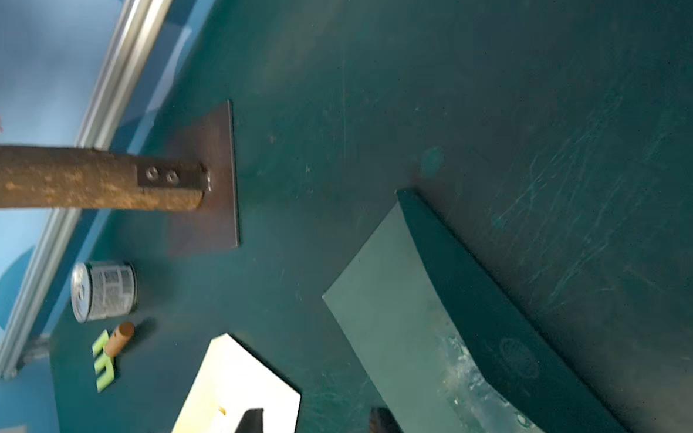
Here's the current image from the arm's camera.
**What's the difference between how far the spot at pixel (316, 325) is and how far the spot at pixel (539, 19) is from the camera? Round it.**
9 cm

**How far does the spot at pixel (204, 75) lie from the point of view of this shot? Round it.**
43 cm

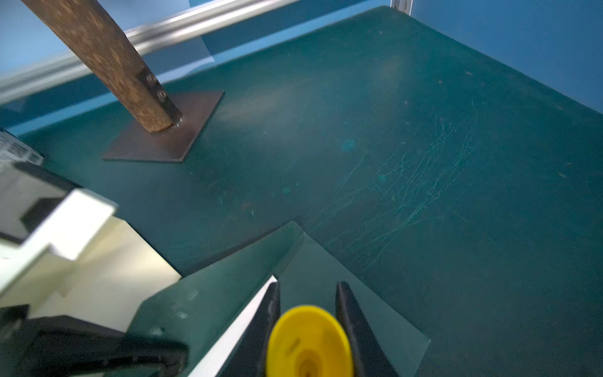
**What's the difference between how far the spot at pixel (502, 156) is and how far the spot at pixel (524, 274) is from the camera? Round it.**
6 cm

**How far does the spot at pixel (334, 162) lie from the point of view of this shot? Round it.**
24 cm

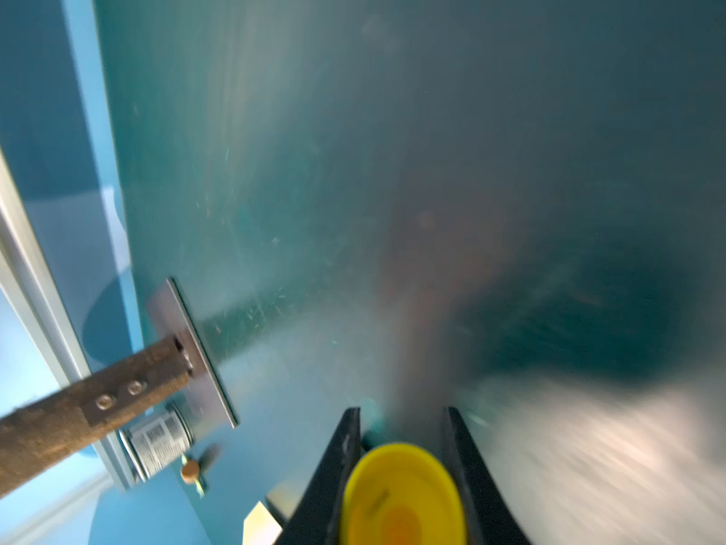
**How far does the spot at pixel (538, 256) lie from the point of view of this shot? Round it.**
7 cm

